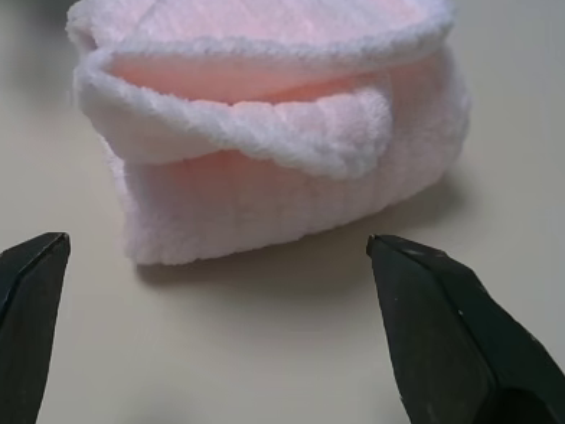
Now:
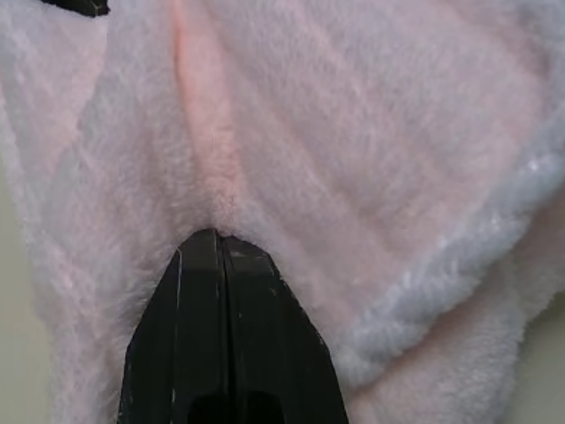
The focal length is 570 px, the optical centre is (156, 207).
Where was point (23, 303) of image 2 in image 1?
[109, 199]
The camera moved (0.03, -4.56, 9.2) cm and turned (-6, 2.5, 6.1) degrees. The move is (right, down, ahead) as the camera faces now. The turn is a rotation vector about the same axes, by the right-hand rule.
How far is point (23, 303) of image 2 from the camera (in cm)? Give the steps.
In image 1: (109, 199)
Lens distortion: small
Without the rotation = (109, 199) rotated by (6, -2.5, -6.1) degrees = (80, 145)
Shift in y = 145 - 303 = -158 px
Pixels from centre = 145 - 207 = -62 px
Depth = (focal length * move down - pixels from centre * move ahead) / shift = (570 * (-4.56) - (-62) * 9.2) / (-158) = (-2599.2 - (-570.4)) / (-158) = -2028.8 / (-158) = 12.8 cm
